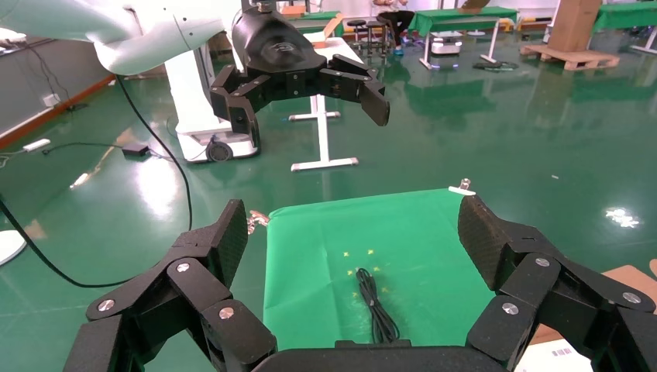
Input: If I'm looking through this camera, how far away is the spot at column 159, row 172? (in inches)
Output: 52 in
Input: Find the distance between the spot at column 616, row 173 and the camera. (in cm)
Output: 111 cm
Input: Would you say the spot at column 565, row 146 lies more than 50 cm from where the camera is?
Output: yep
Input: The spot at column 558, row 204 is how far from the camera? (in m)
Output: 0.97 m
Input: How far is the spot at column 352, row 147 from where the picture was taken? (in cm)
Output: 138 cm
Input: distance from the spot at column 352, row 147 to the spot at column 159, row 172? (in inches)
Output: 30 in
